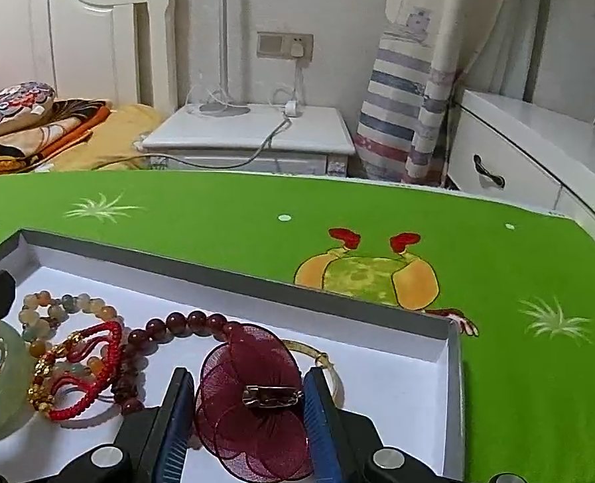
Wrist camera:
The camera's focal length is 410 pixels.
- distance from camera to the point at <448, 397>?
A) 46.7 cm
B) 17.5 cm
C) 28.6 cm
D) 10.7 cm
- B
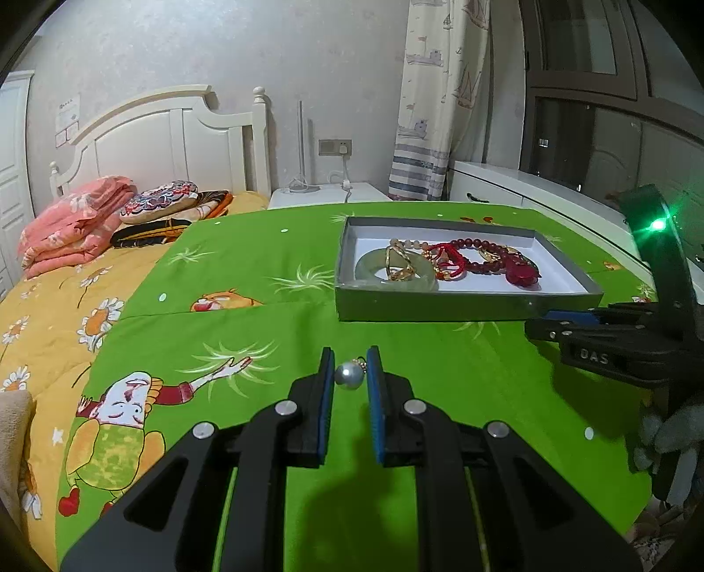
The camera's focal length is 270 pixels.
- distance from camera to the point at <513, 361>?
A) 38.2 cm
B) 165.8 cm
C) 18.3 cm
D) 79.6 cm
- C
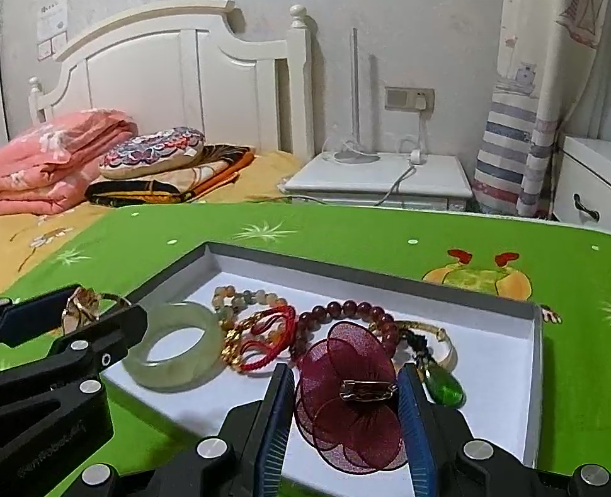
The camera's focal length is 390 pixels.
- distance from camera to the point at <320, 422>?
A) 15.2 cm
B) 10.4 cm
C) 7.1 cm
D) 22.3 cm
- B
